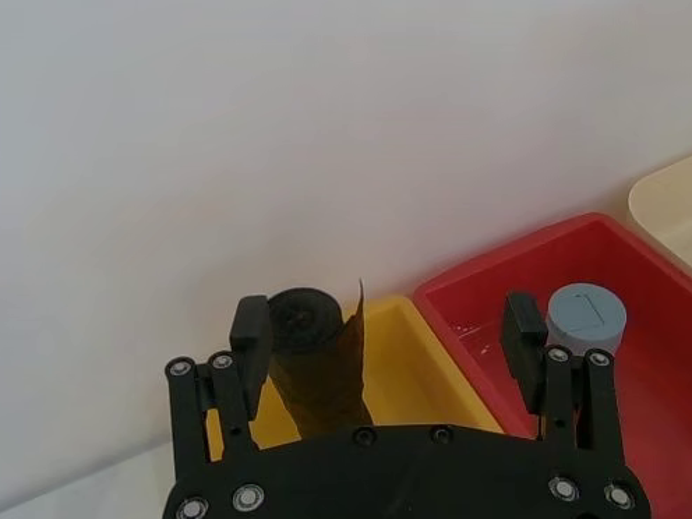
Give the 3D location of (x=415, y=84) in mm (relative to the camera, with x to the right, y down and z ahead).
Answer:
(43, -109, 340)

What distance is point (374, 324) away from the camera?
411 mm

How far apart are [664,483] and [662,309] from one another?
5.11 inches

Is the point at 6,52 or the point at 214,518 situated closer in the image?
the point at 214,518

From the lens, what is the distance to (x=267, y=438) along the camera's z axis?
0.391m

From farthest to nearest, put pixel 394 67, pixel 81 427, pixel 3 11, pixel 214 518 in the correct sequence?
pixel 81 427 → pixel 394 67 → pixel 3 11 → pixel 214 518

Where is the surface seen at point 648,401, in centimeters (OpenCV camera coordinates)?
(22.7, 10.7, 39.8)

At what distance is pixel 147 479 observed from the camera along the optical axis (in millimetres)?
417

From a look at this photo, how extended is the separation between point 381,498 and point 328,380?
17.1 centimetres

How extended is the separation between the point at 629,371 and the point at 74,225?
1.310 ft

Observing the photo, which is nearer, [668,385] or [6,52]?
[6,52]

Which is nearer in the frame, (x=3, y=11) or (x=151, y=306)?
(x=3, y=11)

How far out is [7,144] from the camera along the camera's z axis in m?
0.266

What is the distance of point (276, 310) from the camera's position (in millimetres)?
286

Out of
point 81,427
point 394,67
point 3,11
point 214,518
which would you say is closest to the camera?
point 214,518

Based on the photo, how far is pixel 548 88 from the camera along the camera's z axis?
15.21 inches

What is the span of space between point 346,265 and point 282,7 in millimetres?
181

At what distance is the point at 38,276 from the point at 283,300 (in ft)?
0.448

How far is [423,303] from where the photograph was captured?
407mm

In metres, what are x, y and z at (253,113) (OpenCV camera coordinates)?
(-0.051, -0.081, 0.308)

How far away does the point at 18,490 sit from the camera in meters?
0.400

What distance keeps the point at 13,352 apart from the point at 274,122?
202 mm

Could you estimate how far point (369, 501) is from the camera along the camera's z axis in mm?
112
